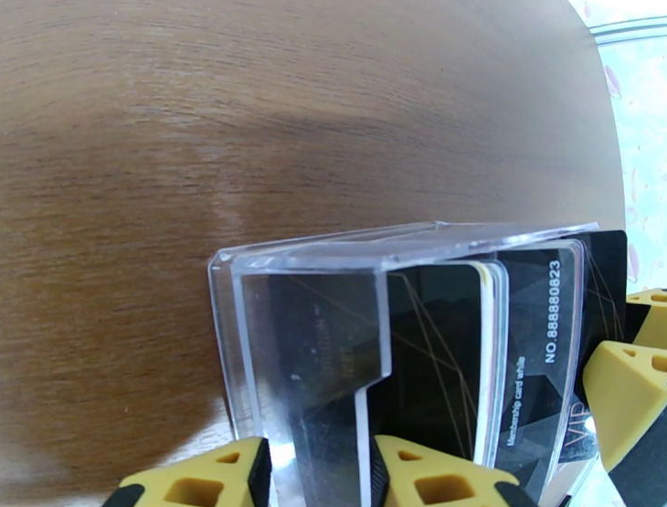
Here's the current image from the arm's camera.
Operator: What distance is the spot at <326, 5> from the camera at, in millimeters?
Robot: From where the picture was taken, the spot at <326, 5> is about 113 mm away.
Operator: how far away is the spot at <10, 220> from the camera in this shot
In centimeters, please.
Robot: The spot at <10, 220> lies at roughly 6.3 cm from the camera.
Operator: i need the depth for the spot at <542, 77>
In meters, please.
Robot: In this image, the depth of the spot at <542, 77> is roughly 0.226 m.
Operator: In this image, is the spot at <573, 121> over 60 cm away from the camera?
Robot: no
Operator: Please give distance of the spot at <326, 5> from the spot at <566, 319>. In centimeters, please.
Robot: The actual distance between the spot at <326, 5> and the spot at <566, 319> is close to 12.3 cm.
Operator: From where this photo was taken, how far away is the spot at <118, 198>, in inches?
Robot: Along the camera's viewing axis, the spot at <118, 198> is 3.2 in out.
